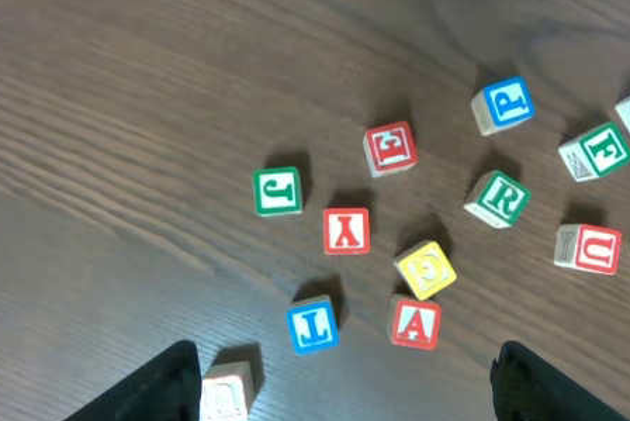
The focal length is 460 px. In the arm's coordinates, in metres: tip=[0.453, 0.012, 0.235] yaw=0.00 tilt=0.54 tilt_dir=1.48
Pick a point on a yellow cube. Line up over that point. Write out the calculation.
Yellow cube: at (422, 264)
Spot straight below the gripper: (324, 279)
Offset right in the image: about 0.065 m
Offset up in the image: about 0.012 m
Image right, in the arm's axes = (cos(yaw), sin(yaw)) = (cos(0.00), sin(0.00)) = (1.000, 0.000)
Image up, in the arm's axes = (-sin(yaw), cos(yaw)) = (0.000, 1.000)
Move = offset right * image right + offset up * image up = 0.065 * (1.000, 0.000) + 0.012 * (0.000, 1.000) = (0.065, 0.012) m
New position = tip + move = (0.453, 0.012) + (0.065, 0.012) = (0.518, 0.024) m
Length of the move = sqrt(0.065^2 + 0.012^2) = 0.066 m
Lined up already (within 0.02 m)? 0.066 >= 0.02, so no
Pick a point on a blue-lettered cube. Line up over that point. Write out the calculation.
Blue-lettered cube: at (310, 313)
Spot straight below the gripper: (324, 279)
Offset right in the image: about -0.010 m
Offset up in the image: about -0.021 m
Image right, in the arm's axes = (cos(yaw), sin(yaw)) = (cos(0.00), sin(0.00)) = (1.000, 0.000)
Image up, in the arm's axes = (-sin(yaw), cos(yaw)) = (0.000, 1.000)
Move = offset right * image right + offset up * image up = -0.010 * (1.000, 0.000) + (-0.021) * (0.000, 1.000) = (-0.010, -0.021) m
New position = tip + move = (0.453, 0.012) + (-0.010, -0.021) = (0.443, -0.009) m
Length of the move = sqrt((-0.010)^2 + (-0.021)^2) = 0.023 m
Lined up already (within 0.02 m)? 0.023 >= 0.02, so no
